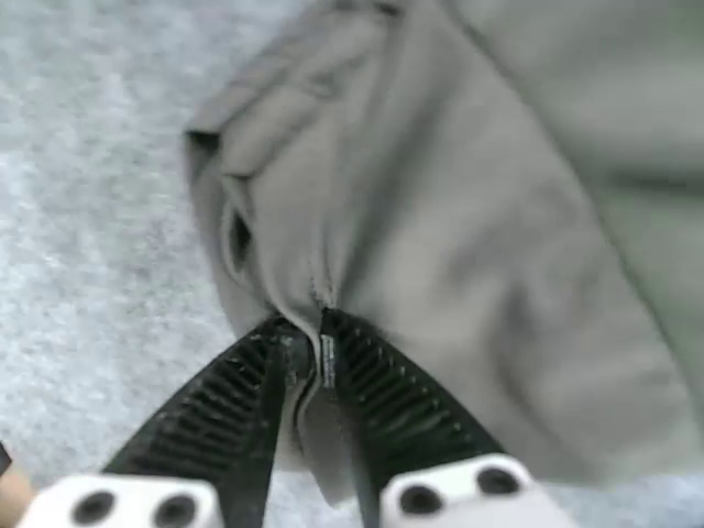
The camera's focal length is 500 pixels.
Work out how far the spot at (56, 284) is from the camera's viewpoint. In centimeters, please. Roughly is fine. Estimated at 12 centimeters.
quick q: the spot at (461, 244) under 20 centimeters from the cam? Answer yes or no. Yes
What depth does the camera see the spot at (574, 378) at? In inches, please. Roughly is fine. Around 5 inches.
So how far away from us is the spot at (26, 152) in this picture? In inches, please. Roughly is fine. 4 inches.
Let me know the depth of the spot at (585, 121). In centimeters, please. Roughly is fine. 10 centimeters.
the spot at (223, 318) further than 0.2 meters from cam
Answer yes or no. No
